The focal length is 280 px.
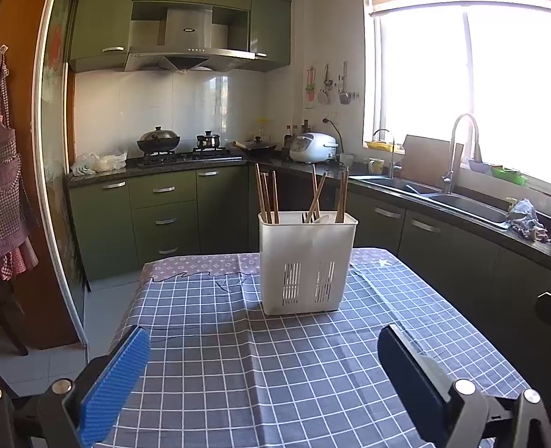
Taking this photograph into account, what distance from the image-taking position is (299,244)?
1.303ft

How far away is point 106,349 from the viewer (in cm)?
115.2

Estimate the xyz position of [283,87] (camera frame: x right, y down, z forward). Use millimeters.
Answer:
(78, -1221, 2283)

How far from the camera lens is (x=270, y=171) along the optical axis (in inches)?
70.08

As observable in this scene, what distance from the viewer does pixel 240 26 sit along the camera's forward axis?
75.58 inches

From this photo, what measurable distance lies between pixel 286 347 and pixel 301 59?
2331 mm

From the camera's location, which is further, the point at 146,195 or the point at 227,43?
the point at 227,43

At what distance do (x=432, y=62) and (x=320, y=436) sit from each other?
1.89 m

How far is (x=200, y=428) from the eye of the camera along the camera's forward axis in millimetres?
230

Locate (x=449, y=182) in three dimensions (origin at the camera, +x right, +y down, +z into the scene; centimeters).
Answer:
(86.2, -22.4, 118.3)

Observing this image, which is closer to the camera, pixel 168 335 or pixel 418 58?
pixel 168 335

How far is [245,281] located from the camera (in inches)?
21.17

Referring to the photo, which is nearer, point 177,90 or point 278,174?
point 278,174

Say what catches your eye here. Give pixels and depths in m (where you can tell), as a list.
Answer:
- hanging apron [0, 172]
- sink [465, 208]
- blue checked tablecloth [265, 389]: 0.292 m
- white slotted utensil holder [306, 263]: 0.410 m

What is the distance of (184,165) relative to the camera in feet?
5.79

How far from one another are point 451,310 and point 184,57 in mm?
2126

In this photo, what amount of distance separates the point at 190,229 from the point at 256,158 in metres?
0.71

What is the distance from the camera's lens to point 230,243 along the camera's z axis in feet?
7.09
